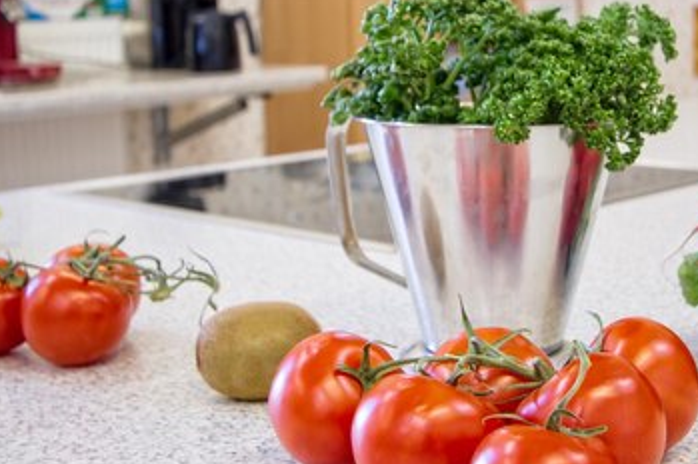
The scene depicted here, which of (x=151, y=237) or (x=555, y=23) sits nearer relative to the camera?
(x=555, y=23)

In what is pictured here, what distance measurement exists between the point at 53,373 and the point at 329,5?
3476 mm

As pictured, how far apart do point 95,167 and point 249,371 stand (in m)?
3.15

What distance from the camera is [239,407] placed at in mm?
778

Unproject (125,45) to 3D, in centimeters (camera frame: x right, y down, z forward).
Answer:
(-74, -62, 407)

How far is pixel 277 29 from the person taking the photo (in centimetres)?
445

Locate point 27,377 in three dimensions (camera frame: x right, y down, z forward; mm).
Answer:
(-220, 99, 859)

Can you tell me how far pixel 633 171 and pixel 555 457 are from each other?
3.99ft

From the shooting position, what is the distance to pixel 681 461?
0.65 m

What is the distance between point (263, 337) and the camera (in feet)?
2.50

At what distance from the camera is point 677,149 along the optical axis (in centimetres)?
188

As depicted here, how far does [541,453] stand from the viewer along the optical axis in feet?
1.67

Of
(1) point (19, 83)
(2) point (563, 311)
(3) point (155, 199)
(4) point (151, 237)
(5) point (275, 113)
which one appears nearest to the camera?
(2) point (563, 311)

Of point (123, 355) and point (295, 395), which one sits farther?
point (123, 355)

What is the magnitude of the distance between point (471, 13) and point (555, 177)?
0.11 meters

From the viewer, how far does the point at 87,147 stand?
12.4 feet

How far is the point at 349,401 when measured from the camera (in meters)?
0.62

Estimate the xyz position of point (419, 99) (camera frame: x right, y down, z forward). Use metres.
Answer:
(0.04, -0.08, 0.72)

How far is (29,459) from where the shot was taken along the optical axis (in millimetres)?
710

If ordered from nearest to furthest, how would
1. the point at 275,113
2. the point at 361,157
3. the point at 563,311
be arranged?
1. the point at 563,311
2. the point at 361,157
3. the point at 275,113

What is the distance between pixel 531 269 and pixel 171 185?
101 centimetres

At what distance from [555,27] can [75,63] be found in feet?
11.0

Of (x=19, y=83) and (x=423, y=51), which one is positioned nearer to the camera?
(x=423, y=51)
